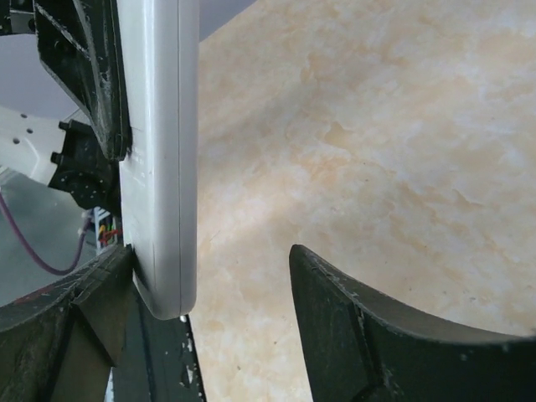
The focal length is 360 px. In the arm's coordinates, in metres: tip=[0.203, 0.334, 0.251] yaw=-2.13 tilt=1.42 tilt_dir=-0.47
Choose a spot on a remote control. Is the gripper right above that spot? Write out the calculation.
Remote control: pixel (161, 167)
Spot straight below the gripper: (209, 253)
Error right in the picture ≈ 0.012 m, after correcting for the viewing angle (in raw pixels, the point is left of the landing spot)
Error up in the picture ≈ 0.007 m
Picture right, in the arm's axes = (cos(yaw), sin(yaw)) = (cos(-2.13), sin(-2.13)) = (-0.531, -0.848)
Picture up, in the arm's axes = (-sin(yaw), cos(yaw)) = (0.848, -0.531)
Move = error right * picture right + error up * picture up = 0.012 * (-0.531, -0.848) + 0.007 * (0.848, -0.531) = (0.000, -0.014) m
Target = tip + move = (0.203, 0.334) + (0.000, -0.014) = (0.203, 0.320) m
Length of the move = sqrt(0.000^2 + (-0.014)^2) = 0.014 m
Lined up (within 0.02 m)? 0.014 < 0.02, so yes
